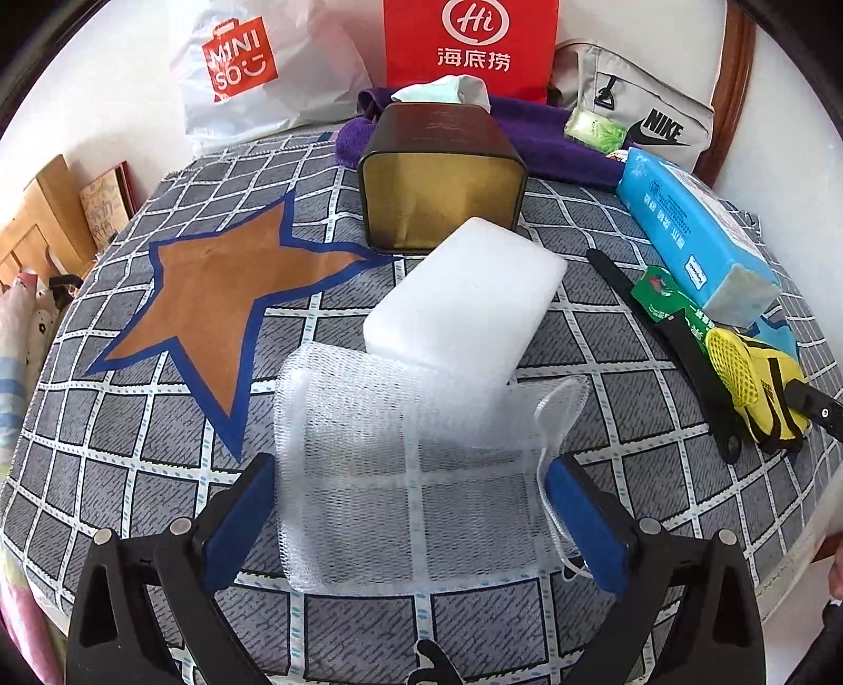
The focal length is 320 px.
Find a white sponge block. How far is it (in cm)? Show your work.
Location: (467, 312)
Endpoints: (407, 275), (531, 339)
Size in the image = sqrt((531 - 407)^2 + (339 - 275)^2) = 140 px
Physical size ≈ 4.9 cm
Depth = focal length * physical size / size in the image = 320 * 4.9 / 140 = 11.2 cm
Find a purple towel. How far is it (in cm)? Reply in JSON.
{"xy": [533, 129], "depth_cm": 30.8}
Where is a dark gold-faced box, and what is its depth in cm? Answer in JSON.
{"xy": [437, 165], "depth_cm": 12.7}
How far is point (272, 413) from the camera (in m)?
0.118
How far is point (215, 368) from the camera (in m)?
0.128
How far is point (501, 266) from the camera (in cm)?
11.8
